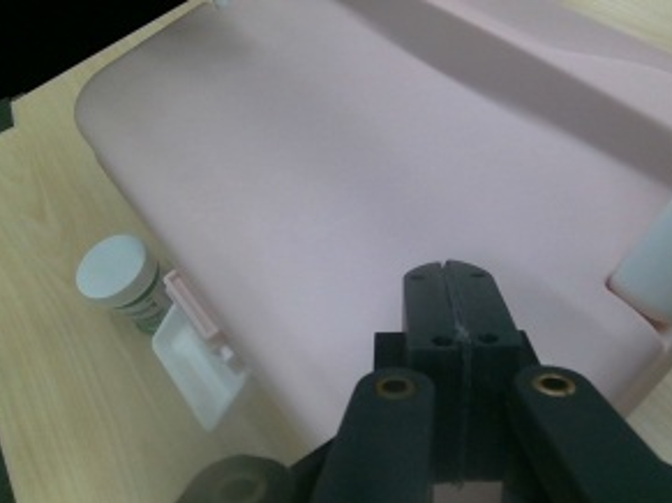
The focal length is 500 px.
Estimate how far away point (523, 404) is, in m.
0.064
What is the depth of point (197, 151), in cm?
15.3
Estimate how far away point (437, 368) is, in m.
0.076
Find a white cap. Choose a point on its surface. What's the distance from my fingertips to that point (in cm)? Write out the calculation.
Where the fingertips would meet: at (438, 305), depth ≈ 11.2 cm
White cap: at (118, 268), depth ≈ 26.8 cm
Forward = object depth - fingertip depth = 26.8 - 11.2 = 15.6 cm
Right of the fingertips ≈ -15.9 cm
Down from the fingertips ≈ -1.1 cm
Straight-line distance = √(forward² + right² + down²) = √(15.6² + (-15.9)² + (-1.1)²) = 22.3 cm
